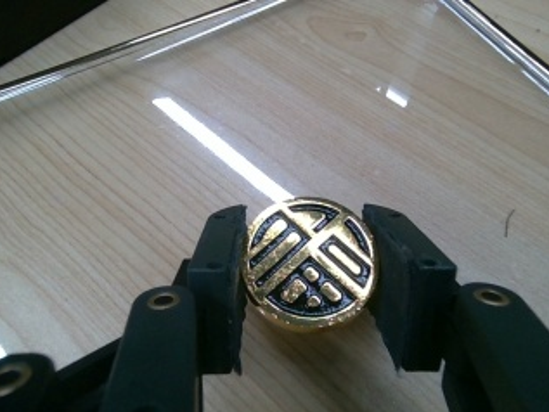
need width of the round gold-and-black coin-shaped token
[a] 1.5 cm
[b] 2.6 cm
b
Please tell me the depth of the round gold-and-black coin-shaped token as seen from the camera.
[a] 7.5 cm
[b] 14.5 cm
a
